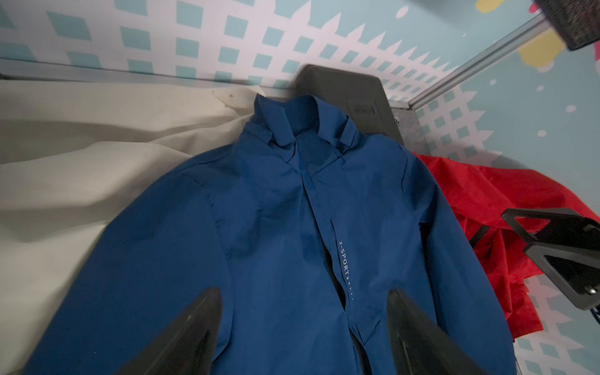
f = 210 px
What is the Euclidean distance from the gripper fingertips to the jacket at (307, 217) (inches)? Around 8.3 inches.
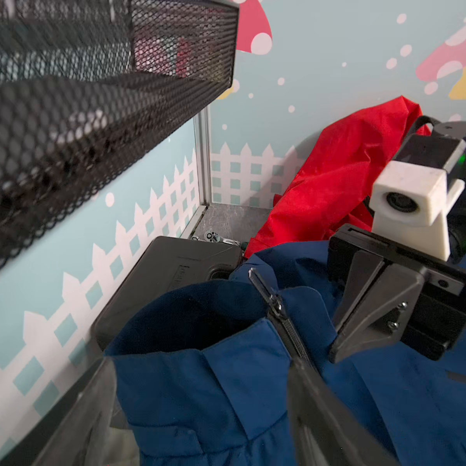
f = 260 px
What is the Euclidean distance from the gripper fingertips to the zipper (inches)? Around 4.2 inches.
